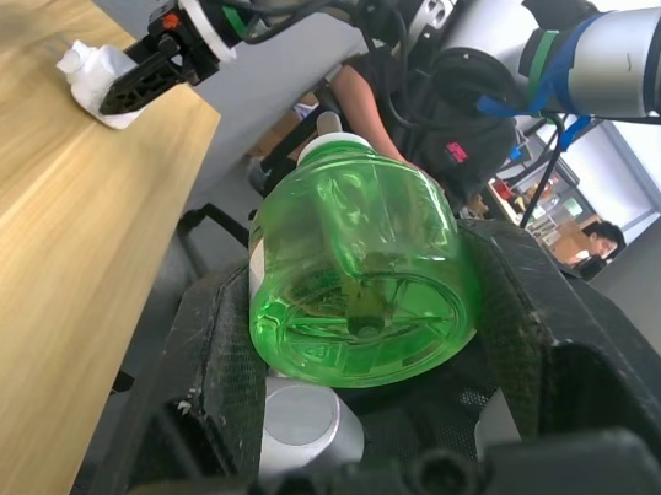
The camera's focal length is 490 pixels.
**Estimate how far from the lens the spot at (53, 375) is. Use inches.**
approximately 9.3 in

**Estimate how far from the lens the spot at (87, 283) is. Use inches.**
approximately 11.1 in

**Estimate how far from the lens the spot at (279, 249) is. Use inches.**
approximately 3.3 in

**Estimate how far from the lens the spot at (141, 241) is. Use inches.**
approximately 13.5 in

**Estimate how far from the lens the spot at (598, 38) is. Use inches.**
approximately 11.2 in

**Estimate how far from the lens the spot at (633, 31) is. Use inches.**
approximately 10.8 in

